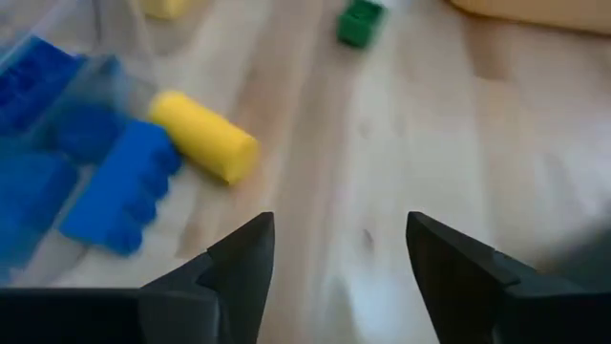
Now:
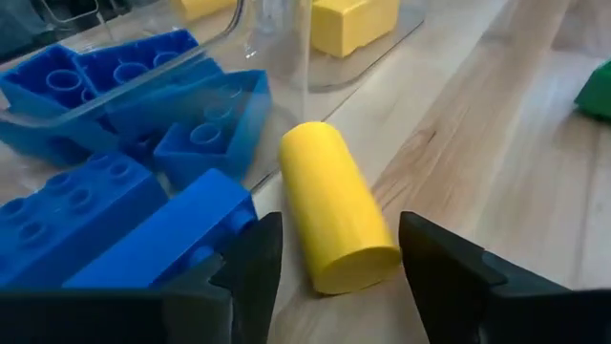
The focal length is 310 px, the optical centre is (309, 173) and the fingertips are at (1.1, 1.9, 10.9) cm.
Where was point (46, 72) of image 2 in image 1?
out of view
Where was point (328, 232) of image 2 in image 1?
[220, 149]
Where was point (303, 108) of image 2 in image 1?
[154, 75]
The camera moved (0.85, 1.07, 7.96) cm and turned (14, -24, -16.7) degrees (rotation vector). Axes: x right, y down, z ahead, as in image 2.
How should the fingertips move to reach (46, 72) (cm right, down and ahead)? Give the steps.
Match in image 1: out of view, so can't triangulate
Estimated depth ≈ 13.8 cm
Right of the camera ≈ -11.9 cm
Down from the camera ≈ -4.6 cm
From the fingertips = (right, down, depth) - fingertips = (-11.9, -4.6, 13.8) - (1.1, 1.9, 10.9) = (-13.0, -6.5, 2.9) cm
Would the fingertips close on that exact spot? no
